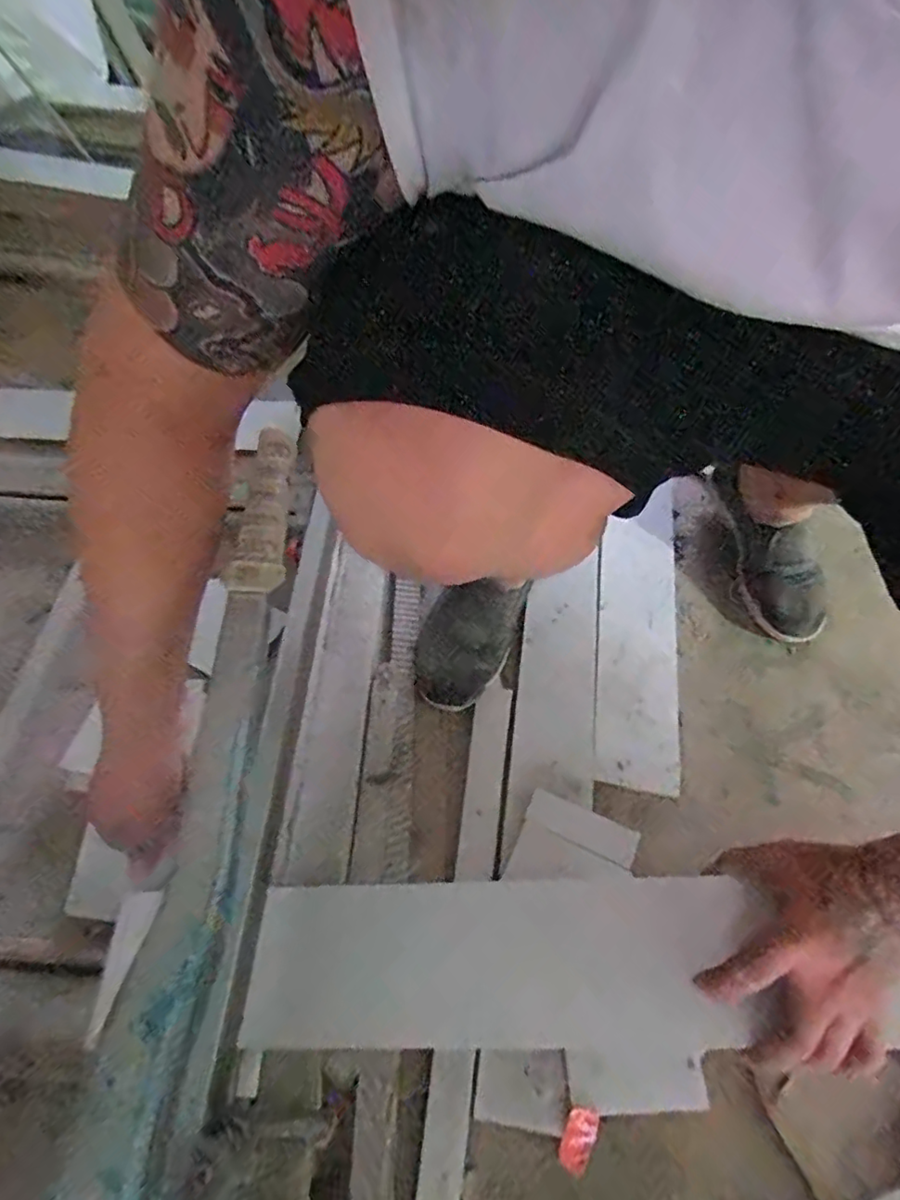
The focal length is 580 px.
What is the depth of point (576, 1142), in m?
0.421
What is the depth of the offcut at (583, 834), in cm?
54.2
